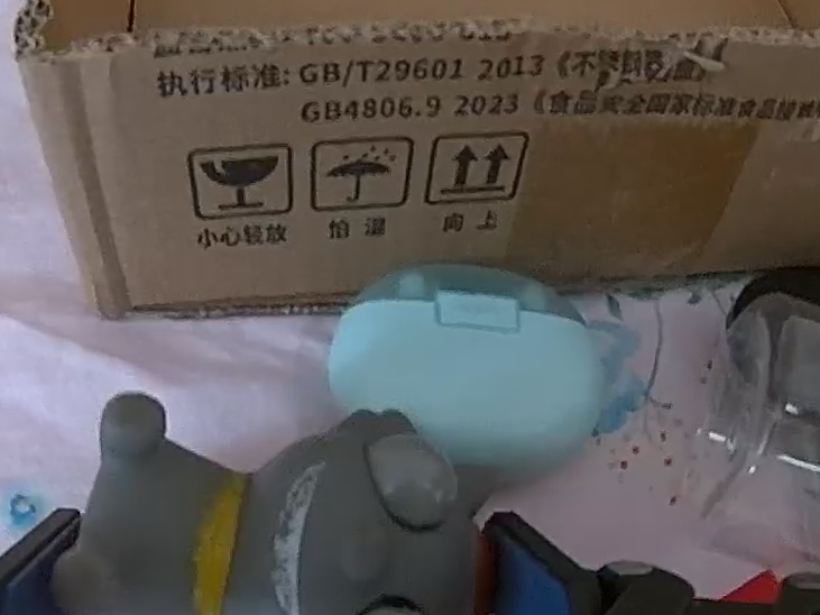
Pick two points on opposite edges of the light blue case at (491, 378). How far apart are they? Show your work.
Real span ≈ 5.6 cm
Opposite edges: (360, 293), (585, 439)
Span in pixels = √((585 − 360)² + (439 − 293)²) = 268 px
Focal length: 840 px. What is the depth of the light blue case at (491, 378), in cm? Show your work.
Depth = focal length × real span / span in pixels = 840 × 5.6 / 268 = 17.6 cm
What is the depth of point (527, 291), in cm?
17.6
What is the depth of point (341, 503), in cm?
12.3
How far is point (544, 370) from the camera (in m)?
0.17
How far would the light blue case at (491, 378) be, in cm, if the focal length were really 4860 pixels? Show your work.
Depth = focal length × real span / span in pixels = 4860 × 5.6 / 268 = 101.6 cm
